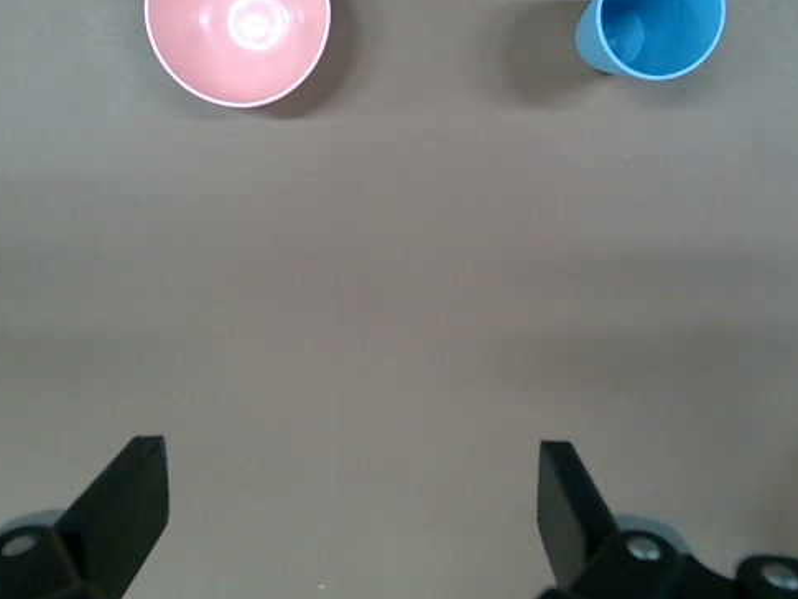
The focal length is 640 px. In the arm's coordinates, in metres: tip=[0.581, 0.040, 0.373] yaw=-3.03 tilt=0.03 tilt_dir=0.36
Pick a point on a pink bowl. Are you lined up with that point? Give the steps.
Pink bowl: at (237, 2)
Going straight down, the gripper lands at: (394, 239)
Offset right in the image ~ -0.122 m
Offset up in the image ~ 0.194 m
Image right, in the arm's axes = (cos(yaw), sin(yaw)) = (cos(-3.03), sin(-3.03)) = (-0.994, -0.111)
Image up, in the arm's axes = (-sin(yaw), cos(yaw)) = (0.111, -0.994)
Move = offset right * image right + offset up * image up = -0.122 * (-0.994, -0.111) + 0.194 * (0.111, -0.994) = (0.143, -0.179) m
Target = tip + move = (0.581, 0.040) + (0.143, -0.179) = (0.724, -0.139) m
Distance to move = sqrt(0.143**2 + (-0.179)**2) = 0.229 m
Lined up (within 0.02 m)? 0.229 >= 0.02, so no
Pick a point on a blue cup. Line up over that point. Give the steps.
Blue cup: at (654, 23)
Going straight down, the gripper lands at: (394, 239)
Offset right in the image ~ 0.202 m
Offset up in the image ~ 0.170 m
Image right, in the arm's axes = (cos(yaw), sin(yaw)) = (cos(-3.03), sin(-3.03)) = (-0.994, -0.111)
Image up, in the arm's axes = (-sin(yaw), cos(yaw)) = (0.111, -0.994)
Move = offset right * image right + offset up * image up = 0.202 * (-0.994, -0.111) + 0.170 * (0.111, -0.994) = (-0.182, -0.191) m
Target = tip + move = (0.581, 0.040) + (-0.182, -0.191) = (0.399, -0.151) m
Distance to move = sqrt((-0.182)**2 + (-0.191)**2) = 0.264 m
Lined up before the move (within 0.02 m)? 0.264 >= 0.02, so no
